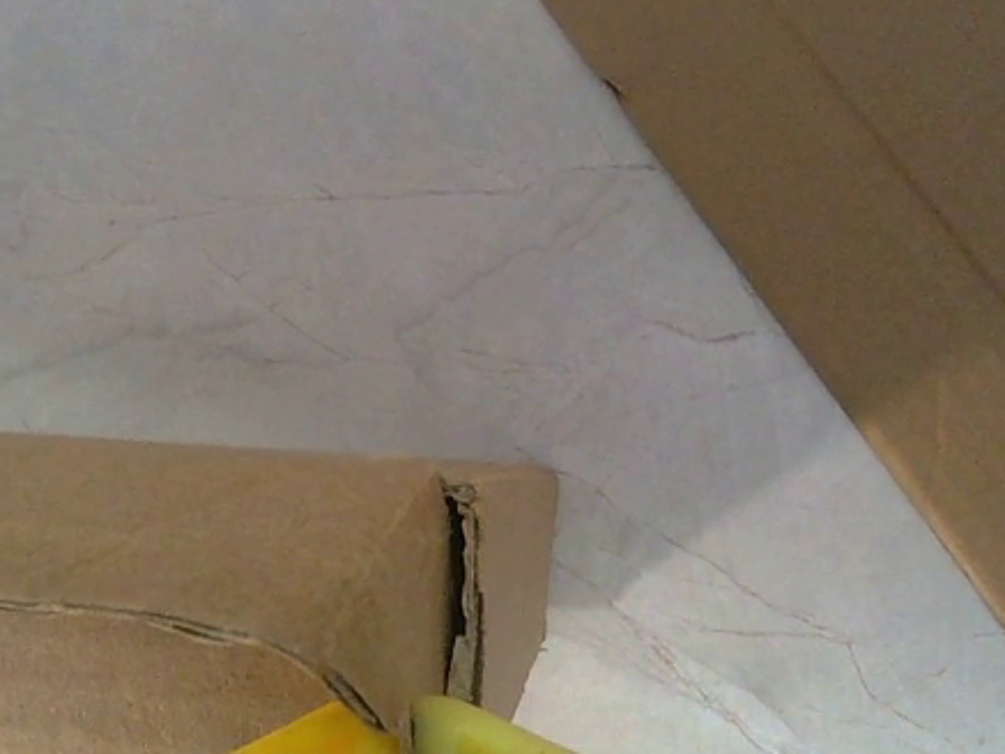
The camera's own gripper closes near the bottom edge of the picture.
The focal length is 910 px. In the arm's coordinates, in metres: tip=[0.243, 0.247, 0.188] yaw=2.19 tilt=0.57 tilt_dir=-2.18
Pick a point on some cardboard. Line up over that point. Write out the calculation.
Cardboard: at (40, 693)
Where the gripper would land: (530, 569)
Gap right in the picture ≈ -0.045 m
Gap up in the picture ≈ 0.003 m
Picture right, in the arm's axes = (cos(yaw), sin(yaw)) = (cos(2.19), sin(2.19)) = (-0.580, 0.814)
Picture up, in the arm's axes = (-sin(yaw), cos(yaw)) = (-0.814, -0.580)
Move = gap right × picture right + gap up × picture up = -0.045 × (-0.580, 0.814) + 0.003 × (-0.814, -0.580) = (0.024, -0.038) m
Goal = tip + move = (0.243, 0.247) + (0.024, -0.038) = (0.267, 0.209) m
Distance to move = √(0.024² + (-0.038)²) = 0.045 m
Lined up to begin with (within 0.02 m)? 0.045 ≥ 0.02, so no
